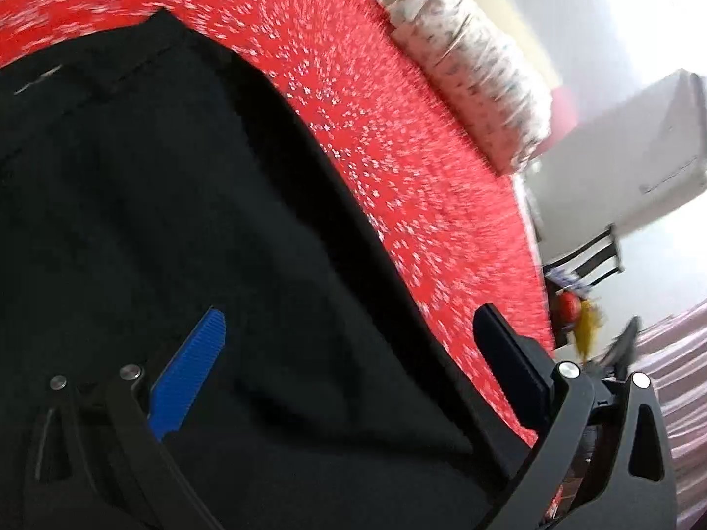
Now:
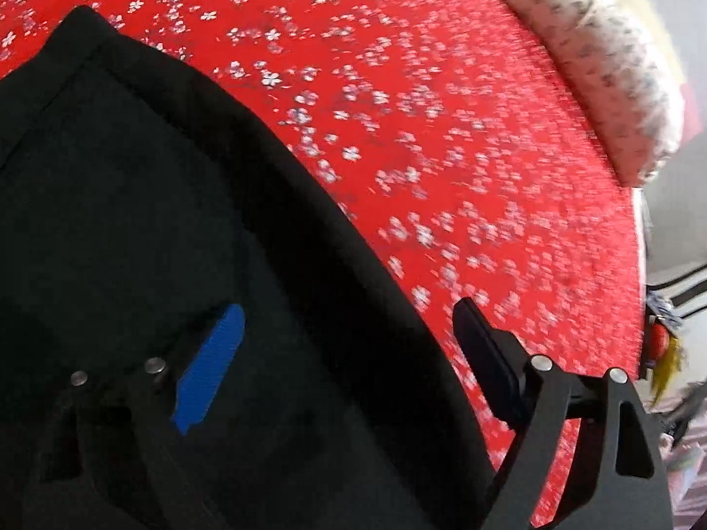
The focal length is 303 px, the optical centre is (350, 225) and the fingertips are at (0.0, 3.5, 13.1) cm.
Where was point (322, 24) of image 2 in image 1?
[274, 50]
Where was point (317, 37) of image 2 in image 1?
[273, 57]
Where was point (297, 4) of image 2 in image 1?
[261, 37]
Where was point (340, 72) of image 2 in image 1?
[287, 75]
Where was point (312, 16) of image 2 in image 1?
[269, 45]
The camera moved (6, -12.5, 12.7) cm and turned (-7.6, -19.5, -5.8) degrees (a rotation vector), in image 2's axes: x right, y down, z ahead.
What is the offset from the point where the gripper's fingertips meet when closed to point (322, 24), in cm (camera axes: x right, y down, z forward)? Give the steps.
Match in image 1: (274, 50)
Lens distortion: too large to triangulate
Depth ≈ 18.6 cm
Right of the camera ≈ -2.0 cm
Down from the camera ≈ -14.8 cm
From the fingertips = (right, down, depth) − fingertips = (-2.0, -14.8, 18.6) − (0.0, 3.5, 13.1) = (-2.0, -18.3, 5.5) cm
Between the fingers? no
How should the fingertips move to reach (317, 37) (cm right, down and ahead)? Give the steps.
Match in image 1: (273, 57)
Lens distortion: too large to triangulate
Depth ≈ 17.9 cm
Right of the camera ≈ -2.3 cm
Down from the camera ≈ -13.0 cm
From the fingertips = (right, down, depth) − fingertips = (-2.3, -13.0, 17.9) − (0.0, 3.5, 13.1) = (-2.3, -16.5, 4.8) cm
Between the fingers? no
